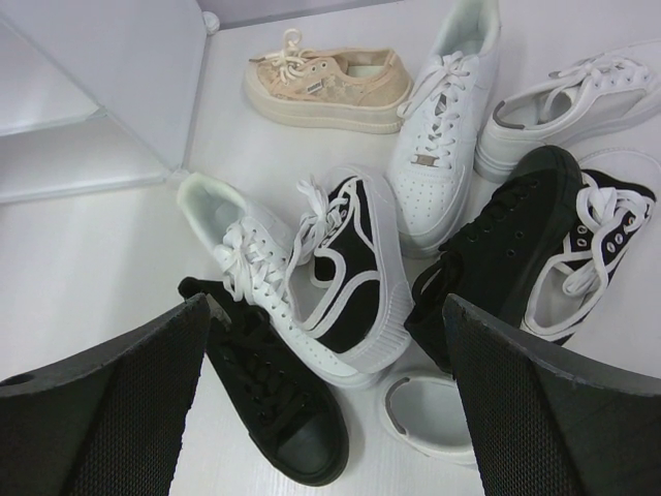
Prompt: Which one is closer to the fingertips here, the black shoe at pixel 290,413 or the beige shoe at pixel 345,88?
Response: The black shoe

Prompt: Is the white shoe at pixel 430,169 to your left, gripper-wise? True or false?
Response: False

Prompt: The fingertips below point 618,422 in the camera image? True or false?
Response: False

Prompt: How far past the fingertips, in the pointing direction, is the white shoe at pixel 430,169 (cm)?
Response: Approx. 24.3 centimetres

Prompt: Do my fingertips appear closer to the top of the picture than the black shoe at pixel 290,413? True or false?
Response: True

